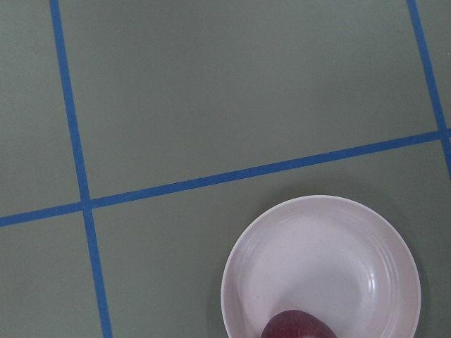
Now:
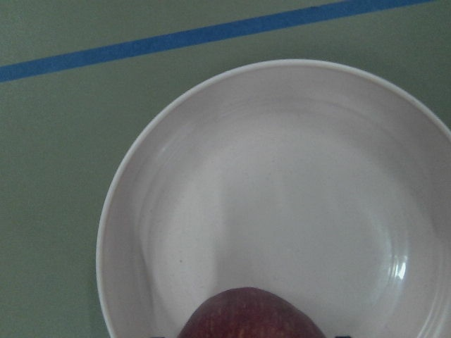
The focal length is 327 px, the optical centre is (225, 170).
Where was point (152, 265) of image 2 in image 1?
[242, 299]
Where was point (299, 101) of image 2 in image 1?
[319, 210]
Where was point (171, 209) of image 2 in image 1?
[251, 269]
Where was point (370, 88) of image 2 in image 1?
[356, 207]
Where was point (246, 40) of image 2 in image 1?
[288, 172]
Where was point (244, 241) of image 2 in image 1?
[291, 285]
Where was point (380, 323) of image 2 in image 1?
[363, 326]
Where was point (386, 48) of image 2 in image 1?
[365, 176]
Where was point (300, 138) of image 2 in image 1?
[320, 228]
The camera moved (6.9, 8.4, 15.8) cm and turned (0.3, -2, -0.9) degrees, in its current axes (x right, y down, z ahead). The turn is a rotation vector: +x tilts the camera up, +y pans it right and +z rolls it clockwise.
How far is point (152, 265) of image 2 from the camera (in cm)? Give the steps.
Match in image 1: (242, 299)
Lens distortion: small
Without the rotation = (242, 299) rotated by (-0.3, 2, 0.9) degrees = (251, 302)
Disparity in x = 251 - 152 = 99 px
Pixels from centre = 251 - 225 = 26 px
Depth = (focal length × move right - pixels from centre × move ahead) / disparity = (327 × 6.9 - 26 × 15.8) / 99 = (2256.3 - 410.8) / 99 = 1845.5 / 99 = 18.6 cm
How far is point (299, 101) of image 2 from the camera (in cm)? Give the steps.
Match in image 1: (319, 210)
Lens distortion: small
Without the rotation = (319, 210) rotated by (-0.3, 2, 0.9) degrees = (331, 214)
Disparity in y = 214 - 101 = 113 px
Pixels from centre = 214 - 170 = 44 px
Depth = (focal length × move down - pixels from centre × move ahead) / disparity = (327 × 8.4 - 44 × 15.8) / 113 = (2746.8 - 695.2) / 113 = 2051.6 / 113 = 18.2 cm
